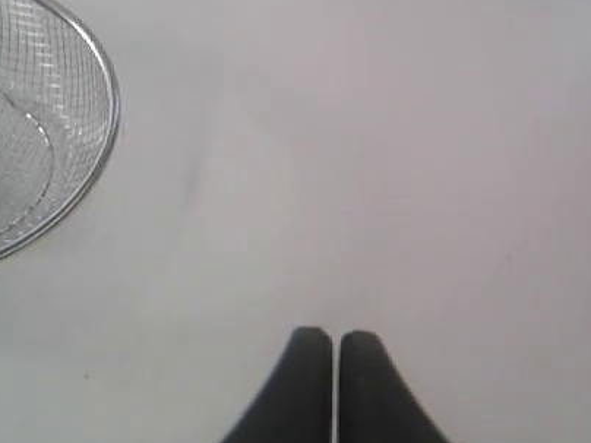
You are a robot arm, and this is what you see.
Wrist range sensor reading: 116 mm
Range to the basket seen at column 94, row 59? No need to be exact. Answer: ~45 cm.
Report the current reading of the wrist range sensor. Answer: The wrist range sensor reads 116 mm.
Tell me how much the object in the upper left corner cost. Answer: Can't tell from the photo
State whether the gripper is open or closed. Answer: Almost fully closed
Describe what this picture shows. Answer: A round, silver wire-mesh basket or strainer is partly visible at the upper left on a plain, pale surface, with two dark gripper fingers at the bottom.
